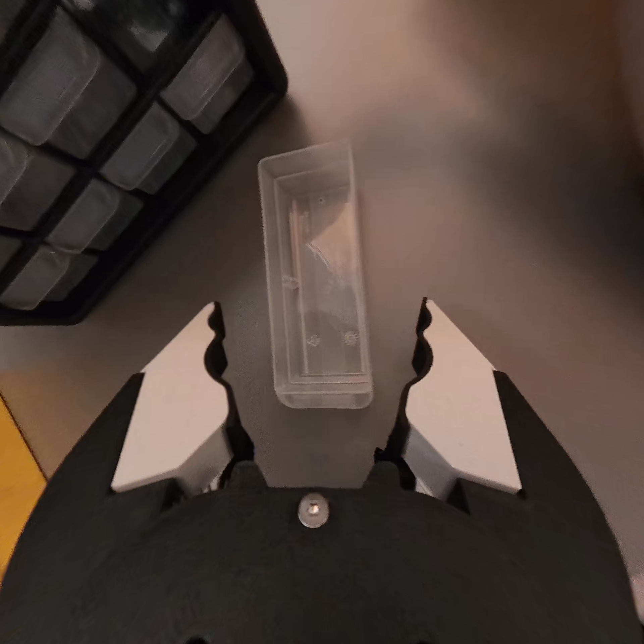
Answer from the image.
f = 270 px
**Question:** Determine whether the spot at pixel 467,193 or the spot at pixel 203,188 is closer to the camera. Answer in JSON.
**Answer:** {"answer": "spot at pixel 467,193"}

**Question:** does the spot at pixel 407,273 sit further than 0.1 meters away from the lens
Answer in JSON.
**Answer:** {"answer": true}

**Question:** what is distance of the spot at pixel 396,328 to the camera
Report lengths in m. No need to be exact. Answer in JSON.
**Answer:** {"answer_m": 0.18}

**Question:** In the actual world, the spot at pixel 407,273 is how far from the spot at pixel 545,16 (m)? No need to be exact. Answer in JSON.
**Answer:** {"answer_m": 0.17}

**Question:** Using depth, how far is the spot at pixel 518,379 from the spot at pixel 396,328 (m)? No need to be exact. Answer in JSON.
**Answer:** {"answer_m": 0.08}

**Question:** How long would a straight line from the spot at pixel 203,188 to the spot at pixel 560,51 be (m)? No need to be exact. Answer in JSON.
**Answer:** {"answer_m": 0.25}

